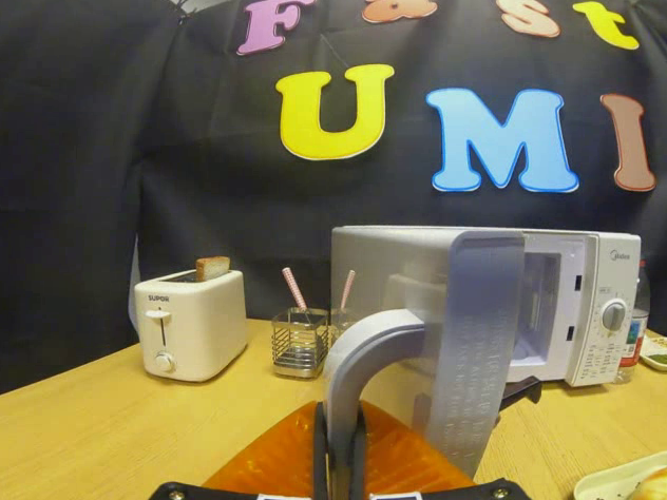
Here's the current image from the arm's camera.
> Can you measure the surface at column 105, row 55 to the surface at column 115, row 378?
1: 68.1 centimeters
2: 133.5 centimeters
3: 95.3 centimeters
3
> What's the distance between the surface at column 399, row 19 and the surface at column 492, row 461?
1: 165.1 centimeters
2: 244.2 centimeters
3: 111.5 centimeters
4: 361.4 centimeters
3
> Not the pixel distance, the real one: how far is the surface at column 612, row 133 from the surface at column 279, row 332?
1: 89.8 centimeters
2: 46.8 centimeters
1
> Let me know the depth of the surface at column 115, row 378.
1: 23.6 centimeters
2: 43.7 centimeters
2
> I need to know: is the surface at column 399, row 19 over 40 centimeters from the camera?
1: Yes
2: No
1
